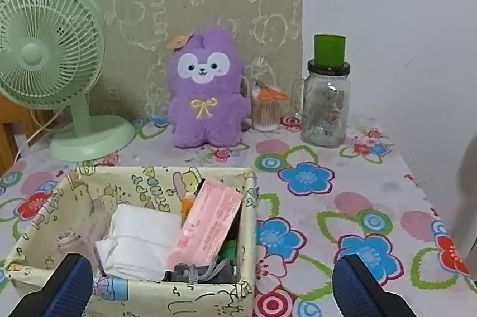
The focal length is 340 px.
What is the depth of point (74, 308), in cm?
9.4
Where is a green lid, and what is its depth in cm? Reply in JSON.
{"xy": [327, 44], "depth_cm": 49.4}
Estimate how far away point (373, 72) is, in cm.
63.2
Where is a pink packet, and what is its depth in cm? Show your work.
Position in the image: (215, 205)
Opposite edges: (185, 221), (224, 239)
Size in the image = sqrt((224 - 185)^2 + (239 - 221)^2) = 43 px
Actual size: about 3.8 cm
Depth = focal length * actual size / size in the image = 340 * 3.8 / 43 = 30.0 cm
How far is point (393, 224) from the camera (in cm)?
38.7
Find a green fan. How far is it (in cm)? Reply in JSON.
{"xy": [42, 44], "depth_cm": 43.8}
